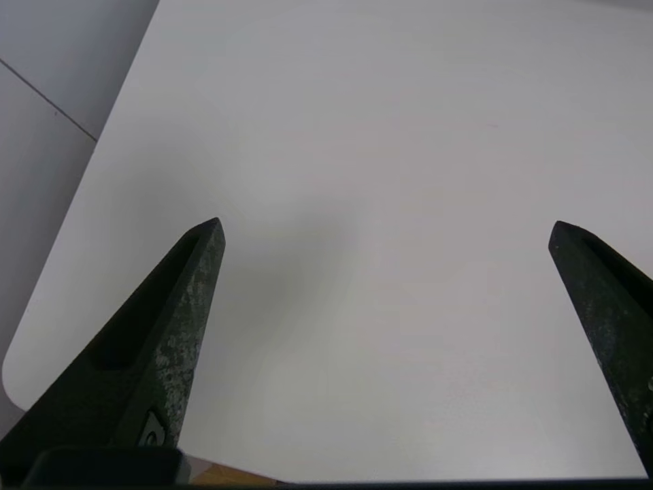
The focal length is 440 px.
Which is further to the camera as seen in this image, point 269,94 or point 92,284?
point 269,94

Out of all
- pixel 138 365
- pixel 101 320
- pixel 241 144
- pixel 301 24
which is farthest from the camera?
pixel 301 24

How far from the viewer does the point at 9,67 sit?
28.7cm

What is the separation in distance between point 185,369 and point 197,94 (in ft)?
0.942

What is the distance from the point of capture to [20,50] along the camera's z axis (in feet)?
0.954

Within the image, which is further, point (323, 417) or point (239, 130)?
point (239, 130)

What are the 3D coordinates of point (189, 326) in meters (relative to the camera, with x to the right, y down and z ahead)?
(-0.029, 0.017, 0.095)

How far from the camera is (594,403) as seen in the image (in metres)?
0.253

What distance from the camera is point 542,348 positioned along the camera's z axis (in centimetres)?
26.5

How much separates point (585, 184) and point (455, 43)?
14.5 centimetres

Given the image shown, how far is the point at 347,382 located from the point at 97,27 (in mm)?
313

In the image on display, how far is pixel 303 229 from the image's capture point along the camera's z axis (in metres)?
0.299

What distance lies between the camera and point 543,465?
246mm

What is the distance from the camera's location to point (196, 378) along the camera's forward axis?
0.277 meters

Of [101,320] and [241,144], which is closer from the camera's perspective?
[101,320]

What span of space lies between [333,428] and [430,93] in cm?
24.1

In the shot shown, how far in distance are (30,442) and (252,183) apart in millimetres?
257

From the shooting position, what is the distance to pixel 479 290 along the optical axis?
278mm

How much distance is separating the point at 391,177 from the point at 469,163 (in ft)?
0.183

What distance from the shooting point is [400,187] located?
0.302 meters

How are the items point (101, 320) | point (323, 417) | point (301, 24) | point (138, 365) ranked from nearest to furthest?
point (138, 365) < point (323, 417) < point (101, 320) < point (301, 24)

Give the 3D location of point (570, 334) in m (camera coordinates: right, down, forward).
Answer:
(0.154, 0.056, 0.265)

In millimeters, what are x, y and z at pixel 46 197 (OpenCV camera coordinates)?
(-205, -35, 334)
